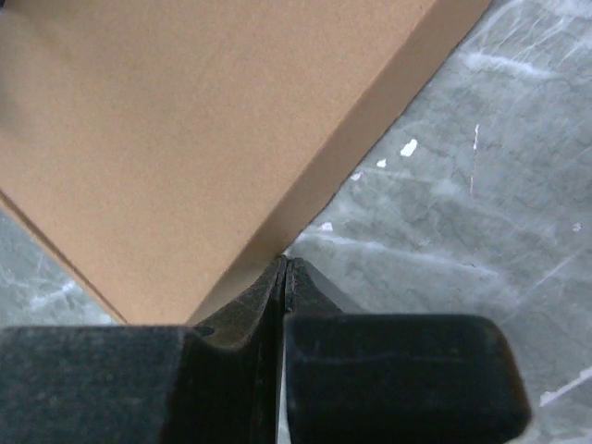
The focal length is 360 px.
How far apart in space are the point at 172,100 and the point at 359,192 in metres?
0.08

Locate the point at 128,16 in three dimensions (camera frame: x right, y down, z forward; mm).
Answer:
(-65, -76, 134)

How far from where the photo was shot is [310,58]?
0.12m

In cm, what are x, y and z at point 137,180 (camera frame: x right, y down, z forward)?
(-6.5, -1.5, 14.1)

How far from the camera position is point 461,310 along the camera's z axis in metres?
0.14

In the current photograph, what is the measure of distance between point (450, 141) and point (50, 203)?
0.17m

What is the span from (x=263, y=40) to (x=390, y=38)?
0.04 meters

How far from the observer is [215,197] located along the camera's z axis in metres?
0.14

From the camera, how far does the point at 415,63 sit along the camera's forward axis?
0.12 metres

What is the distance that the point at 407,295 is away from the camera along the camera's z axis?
142mm

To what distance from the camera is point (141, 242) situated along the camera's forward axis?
0.478ft

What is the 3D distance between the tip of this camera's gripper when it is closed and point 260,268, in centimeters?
1.6

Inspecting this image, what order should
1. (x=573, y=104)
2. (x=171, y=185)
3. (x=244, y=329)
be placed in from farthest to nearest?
(x=171, y=185)
(x=573, y=104)
(x=244, y=329)

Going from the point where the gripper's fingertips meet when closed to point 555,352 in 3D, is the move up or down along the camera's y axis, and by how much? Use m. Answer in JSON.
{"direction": "down", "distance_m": 0.031}

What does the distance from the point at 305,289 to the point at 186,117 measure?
0.08 meters

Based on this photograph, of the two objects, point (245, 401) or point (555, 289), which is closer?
point (245, 401)

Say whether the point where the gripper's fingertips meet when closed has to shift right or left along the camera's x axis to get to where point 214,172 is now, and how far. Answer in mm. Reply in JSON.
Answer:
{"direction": "left", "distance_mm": 30}

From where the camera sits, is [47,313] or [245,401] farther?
[47,313]

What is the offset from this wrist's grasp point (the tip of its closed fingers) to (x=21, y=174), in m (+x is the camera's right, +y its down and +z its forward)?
(-0.121, -0.037, 0.009)

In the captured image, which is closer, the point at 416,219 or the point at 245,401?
the point at 245,401

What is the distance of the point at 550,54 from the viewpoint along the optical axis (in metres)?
0.11

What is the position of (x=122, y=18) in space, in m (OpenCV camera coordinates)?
(-0.067, -0.075, 0.134)

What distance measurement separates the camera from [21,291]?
0.21 meters

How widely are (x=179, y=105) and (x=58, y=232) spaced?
8.1 cm

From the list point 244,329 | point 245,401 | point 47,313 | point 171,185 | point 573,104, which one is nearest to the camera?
point 245,401

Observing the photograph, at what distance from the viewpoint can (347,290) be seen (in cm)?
14.9
